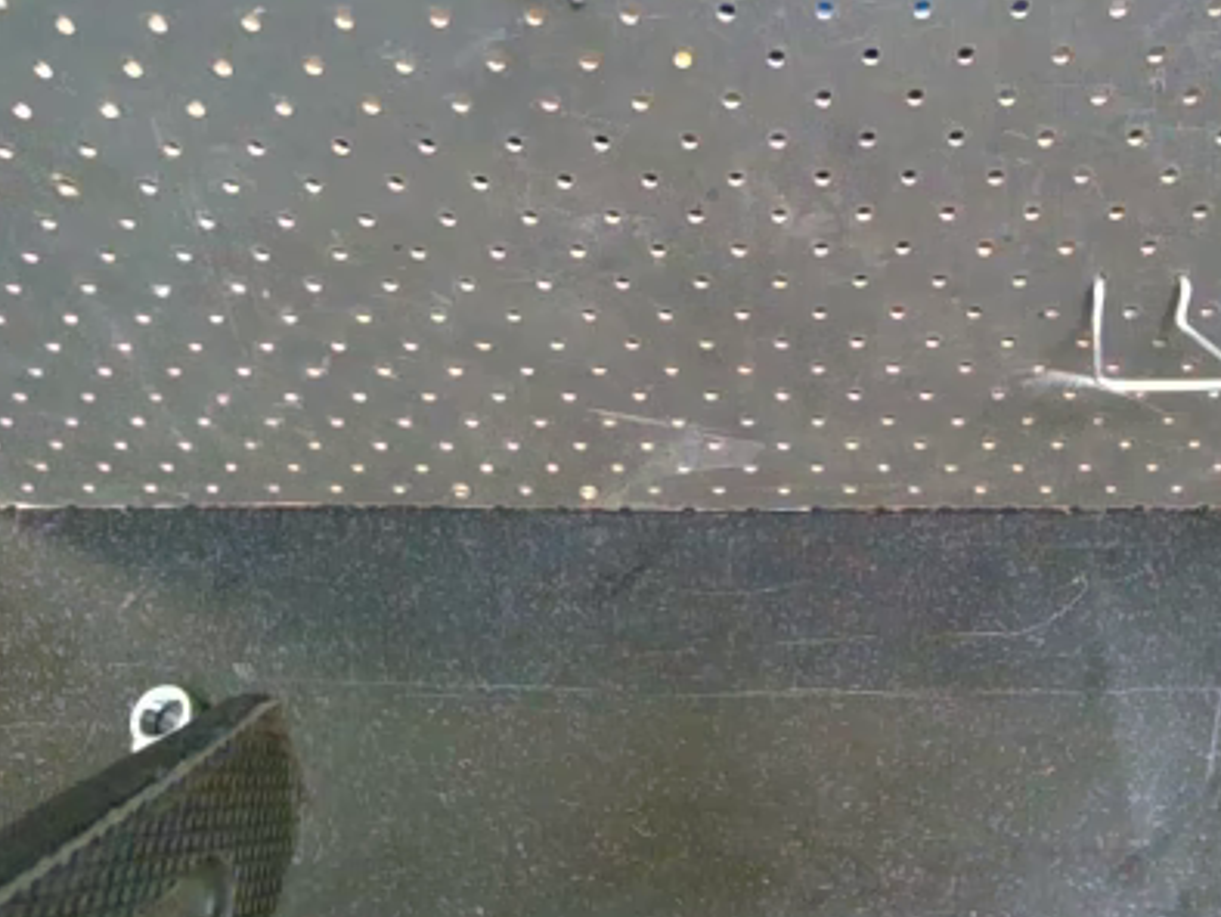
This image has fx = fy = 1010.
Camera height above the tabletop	14.1 inches
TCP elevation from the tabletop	10.3 inches
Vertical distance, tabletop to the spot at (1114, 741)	0.0 inches
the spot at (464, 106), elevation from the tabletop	7.0 inches
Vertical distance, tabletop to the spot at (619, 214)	5.6 inches
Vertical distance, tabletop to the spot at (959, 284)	4.5 inches
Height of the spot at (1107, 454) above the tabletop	1.3 inches
